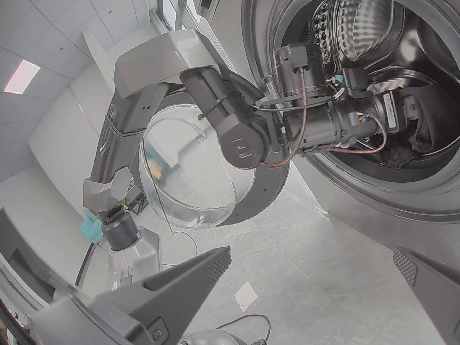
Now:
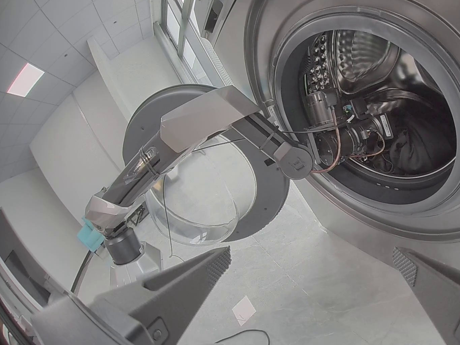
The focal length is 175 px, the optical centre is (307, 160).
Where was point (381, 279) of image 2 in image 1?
[383, 262]
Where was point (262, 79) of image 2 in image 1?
[260, 53]
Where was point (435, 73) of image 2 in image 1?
[444, 34]
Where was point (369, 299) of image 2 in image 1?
[370, 283]
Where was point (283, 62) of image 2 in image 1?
[282, 32]
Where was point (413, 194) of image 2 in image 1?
[419, 172]
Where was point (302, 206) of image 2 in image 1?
[302, 189]
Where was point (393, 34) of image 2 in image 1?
out of view
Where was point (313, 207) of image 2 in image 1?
[314, 189]
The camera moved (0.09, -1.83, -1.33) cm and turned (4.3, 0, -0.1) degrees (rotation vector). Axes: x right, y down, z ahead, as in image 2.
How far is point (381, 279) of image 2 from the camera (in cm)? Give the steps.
Same point in image 1: (383, 262)
Lens distortion: too large to triangulate
Estimated depth ≈ 43.7 cm
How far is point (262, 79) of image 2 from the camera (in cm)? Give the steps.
Same point in image 1: (260, 53)
Lens distortion: too large to triangulate
Estimated depth ≈ 30.7 cm
